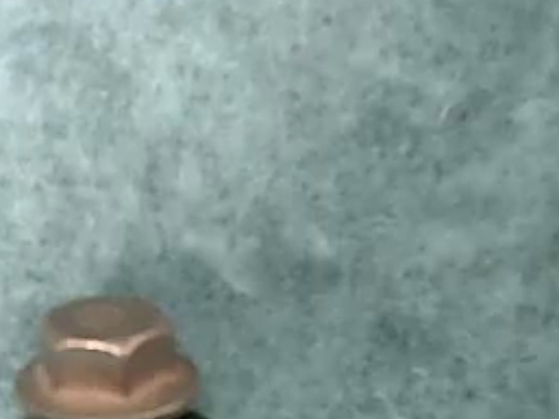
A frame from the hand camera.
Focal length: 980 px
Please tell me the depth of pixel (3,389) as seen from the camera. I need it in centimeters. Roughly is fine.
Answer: 12 centimeters.
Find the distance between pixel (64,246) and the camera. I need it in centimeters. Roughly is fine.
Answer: 12 centimeters.
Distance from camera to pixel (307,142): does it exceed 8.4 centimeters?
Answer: Yes.
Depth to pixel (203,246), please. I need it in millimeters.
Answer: 125 millimeters.
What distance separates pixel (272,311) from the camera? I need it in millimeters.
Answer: 127 millimeters.
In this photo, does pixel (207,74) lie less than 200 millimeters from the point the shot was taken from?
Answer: Yes.
